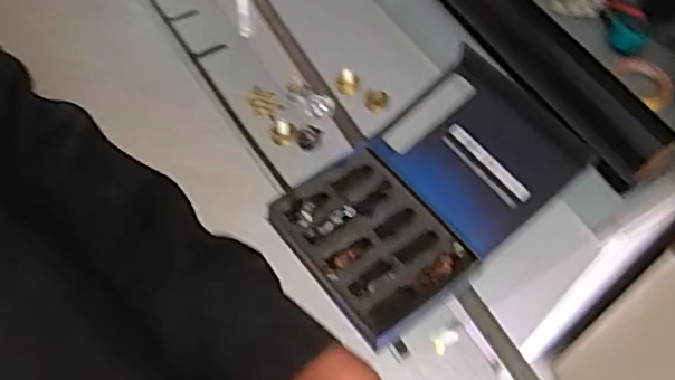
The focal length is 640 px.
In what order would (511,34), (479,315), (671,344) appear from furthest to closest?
1. (671,344)
2. (511,34)
3. (479,315)

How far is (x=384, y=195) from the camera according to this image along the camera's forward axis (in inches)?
35.73

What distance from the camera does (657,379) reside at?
4.061 feet

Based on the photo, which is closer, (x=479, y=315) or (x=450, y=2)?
(x=479, y=315)

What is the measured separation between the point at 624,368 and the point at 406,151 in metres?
0.751

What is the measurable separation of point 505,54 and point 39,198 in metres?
0.862

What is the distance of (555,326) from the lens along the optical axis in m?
1.335

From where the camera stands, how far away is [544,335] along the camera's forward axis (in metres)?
1.370

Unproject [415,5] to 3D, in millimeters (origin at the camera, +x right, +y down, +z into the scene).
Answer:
(146, -348, 1207)

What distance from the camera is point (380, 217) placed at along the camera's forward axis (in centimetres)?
88.5

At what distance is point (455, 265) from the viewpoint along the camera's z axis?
843 millimetres

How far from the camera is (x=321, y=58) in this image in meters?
1.326

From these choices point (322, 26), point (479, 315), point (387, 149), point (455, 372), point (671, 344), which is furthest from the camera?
point (455, 372)

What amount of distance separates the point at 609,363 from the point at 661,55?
25.51 inches

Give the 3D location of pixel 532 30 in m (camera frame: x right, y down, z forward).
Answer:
(0.321, -0.262, 1.055)

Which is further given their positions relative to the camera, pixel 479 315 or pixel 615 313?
pixel 615 313

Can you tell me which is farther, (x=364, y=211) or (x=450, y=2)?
(x=450, y=2)

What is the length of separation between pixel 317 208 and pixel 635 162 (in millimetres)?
450

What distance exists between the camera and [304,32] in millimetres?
1358

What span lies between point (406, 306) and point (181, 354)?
1.629 ft

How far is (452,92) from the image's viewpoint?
3.030 feet

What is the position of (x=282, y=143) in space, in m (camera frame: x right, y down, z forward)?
(-0.084, -0.070, 0.972)

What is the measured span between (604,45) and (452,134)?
1.378 ft
